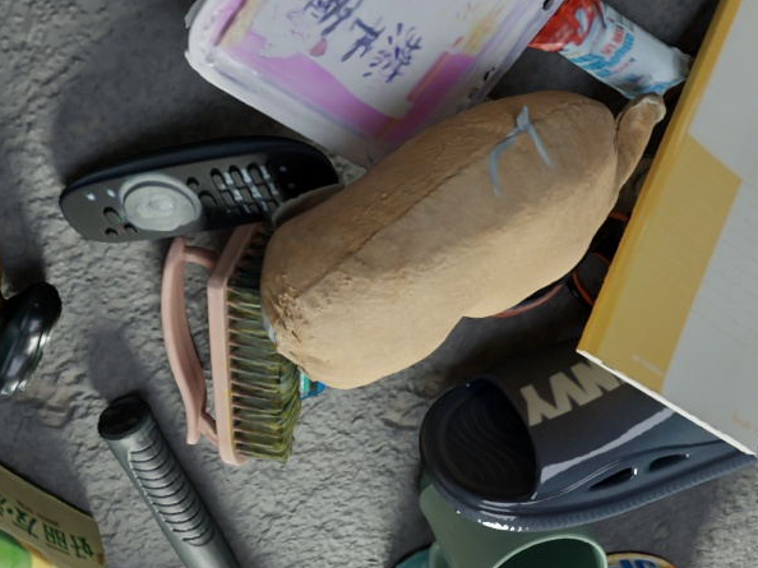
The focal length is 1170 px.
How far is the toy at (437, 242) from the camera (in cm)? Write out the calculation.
Endpoints: (263, 321), (664, 107)
Actual span ~ 20.2 cm
Apparent span = sqrt((664 - 263)**2 + (321 - 107)**2) = 455 px
Depth = focal length * actual span / apparent span = 1170 * 20.2 / 455 = 51.9 cm
